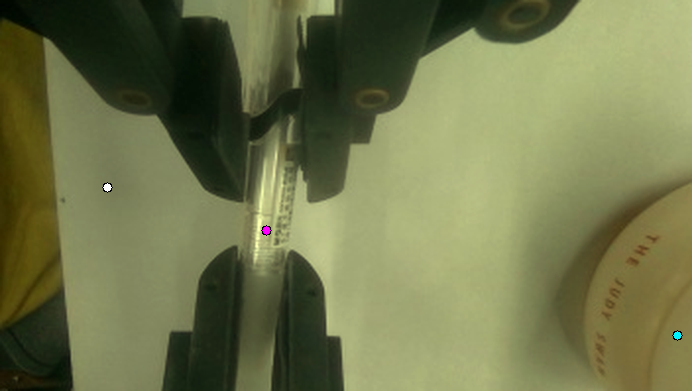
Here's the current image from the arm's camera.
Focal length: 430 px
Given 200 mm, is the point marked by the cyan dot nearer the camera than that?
Yes
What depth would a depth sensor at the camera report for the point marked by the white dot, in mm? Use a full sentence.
Along the camera's viewing axis, the point marked by the white dot is 142 mm out.
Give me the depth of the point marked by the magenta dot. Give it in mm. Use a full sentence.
From where the picture was taken, the point marked by the magenta dot is about 90 mm away.
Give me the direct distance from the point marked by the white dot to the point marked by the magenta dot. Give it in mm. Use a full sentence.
A straight line from the point marked by the white dot to the point marked by the magenta dot would be 84 mm long.
